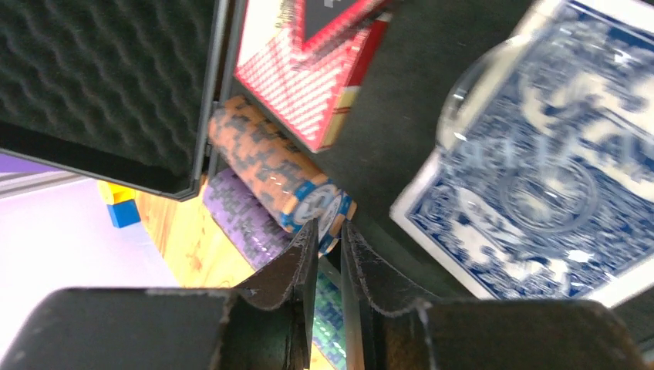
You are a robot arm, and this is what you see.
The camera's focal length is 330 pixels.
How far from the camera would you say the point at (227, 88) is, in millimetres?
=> 185 millimetres
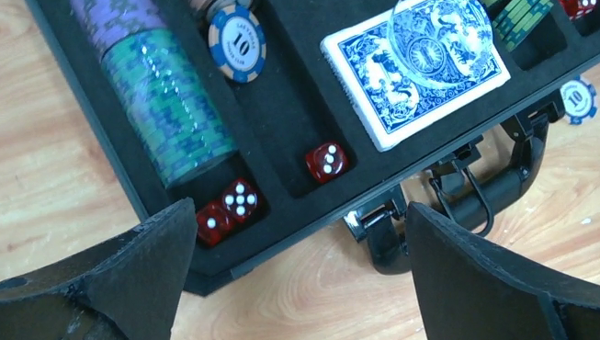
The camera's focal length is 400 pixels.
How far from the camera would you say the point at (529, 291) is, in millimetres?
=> 71 millimetres
